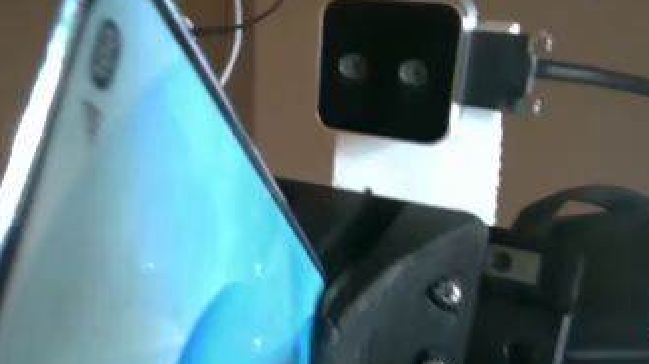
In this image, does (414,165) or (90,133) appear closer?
(90,133)

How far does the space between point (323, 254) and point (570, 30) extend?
827 millimetres

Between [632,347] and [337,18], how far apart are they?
16.4 centimetres

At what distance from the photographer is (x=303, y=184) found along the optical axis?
194mm

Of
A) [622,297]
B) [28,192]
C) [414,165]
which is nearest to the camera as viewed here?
[28,192]

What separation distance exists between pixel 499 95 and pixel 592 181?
794 millimetres

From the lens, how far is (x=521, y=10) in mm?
891

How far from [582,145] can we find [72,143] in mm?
937

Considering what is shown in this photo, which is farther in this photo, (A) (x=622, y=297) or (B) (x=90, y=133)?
(A) (x=622, y=297)

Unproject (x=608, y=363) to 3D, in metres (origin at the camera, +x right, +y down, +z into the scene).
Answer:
(0.104, 0.067, 0.258)

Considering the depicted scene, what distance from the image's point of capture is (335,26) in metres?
0.185

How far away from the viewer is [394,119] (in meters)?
0.188

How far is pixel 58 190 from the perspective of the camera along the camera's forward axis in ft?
0.160

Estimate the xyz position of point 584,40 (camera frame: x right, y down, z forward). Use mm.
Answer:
(331, -184, 890)

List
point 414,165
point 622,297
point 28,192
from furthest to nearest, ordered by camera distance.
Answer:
point 622,297 → point 414,165 → point 28,192

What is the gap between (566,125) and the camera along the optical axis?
912mm

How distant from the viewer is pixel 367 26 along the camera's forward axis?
0.183 metres

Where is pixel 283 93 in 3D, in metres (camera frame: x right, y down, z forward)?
(-0.063, -0.130, 0.952)

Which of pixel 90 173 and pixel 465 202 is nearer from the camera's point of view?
pixel 90 173

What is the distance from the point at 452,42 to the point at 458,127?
0.97 inches

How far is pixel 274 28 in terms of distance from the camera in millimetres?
936

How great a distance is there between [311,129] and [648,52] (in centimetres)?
44.1

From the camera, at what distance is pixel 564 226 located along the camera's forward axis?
0.256 metres
